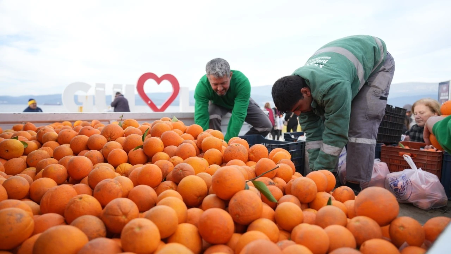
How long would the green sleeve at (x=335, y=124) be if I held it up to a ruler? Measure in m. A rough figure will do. 0.5
